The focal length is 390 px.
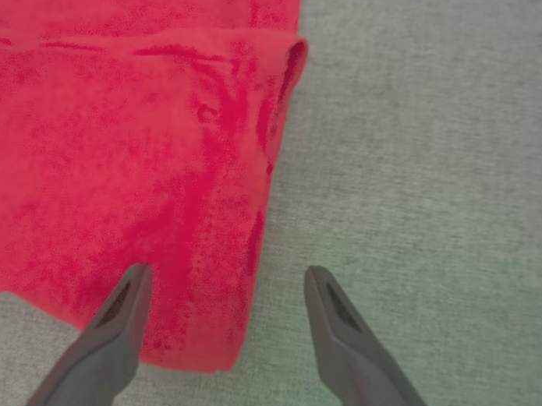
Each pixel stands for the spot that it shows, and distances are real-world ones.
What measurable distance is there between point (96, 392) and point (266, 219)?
0.079 metres

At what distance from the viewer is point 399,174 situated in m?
0.140

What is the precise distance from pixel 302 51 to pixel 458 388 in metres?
0.121

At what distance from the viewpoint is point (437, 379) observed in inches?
5.00

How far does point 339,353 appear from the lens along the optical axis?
0.262ft

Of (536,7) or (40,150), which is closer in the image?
(40,150)

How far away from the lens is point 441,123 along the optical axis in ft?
0.479

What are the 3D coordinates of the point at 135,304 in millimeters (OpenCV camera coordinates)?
(-31, 23, 85)

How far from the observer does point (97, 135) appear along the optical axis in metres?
0.128

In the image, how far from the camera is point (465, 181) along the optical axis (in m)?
0.141

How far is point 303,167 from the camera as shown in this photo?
0.138 meters

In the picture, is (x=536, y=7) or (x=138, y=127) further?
(x=536, y=7)

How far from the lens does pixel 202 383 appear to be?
0.122 meters

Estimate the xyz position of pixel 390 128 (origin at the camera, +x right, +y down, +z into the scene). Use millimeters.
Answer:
(42, -26, 144)

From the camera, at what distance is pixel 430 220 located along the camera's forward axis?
0.137 meters

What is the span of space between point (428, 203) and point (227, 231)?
0.070 meters

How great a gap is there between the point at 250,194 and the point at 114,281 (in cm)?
5.2

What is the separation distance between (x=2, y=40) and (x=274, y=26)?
0.103 m

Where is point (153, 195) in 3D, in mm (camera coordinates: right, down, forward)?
(-39, -2, 124)
